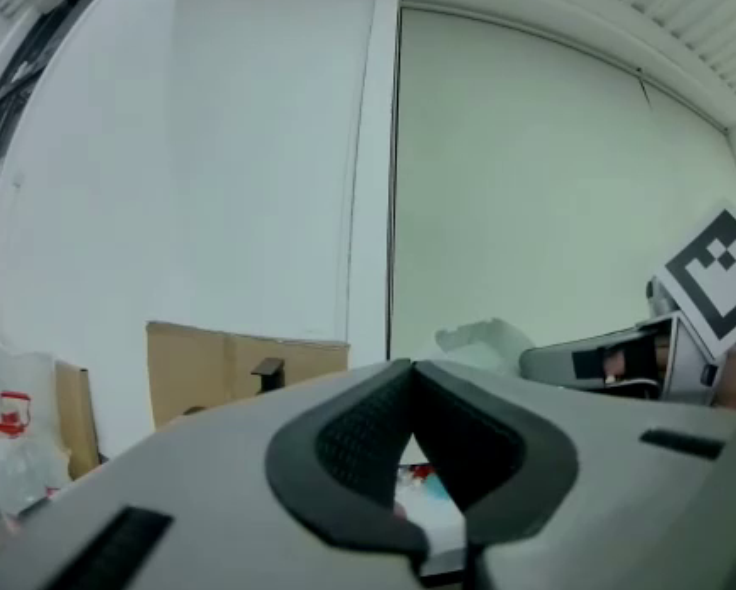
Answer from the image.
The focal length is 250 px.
A string stretched from the spot at pixel [490, 189] to the cardboard sheet near [211, 367] would measure 111 cm.
Between the cardboard sheet near [211, 367] and the spot at pixel [406, 100], the one closer to the camera is the cardboard sheet near [211, 367].
Between the spot at pixel [328, 107] and the spot at pixel [490, 189], the one that comes first in depth is the spot at pixel [328, 107].
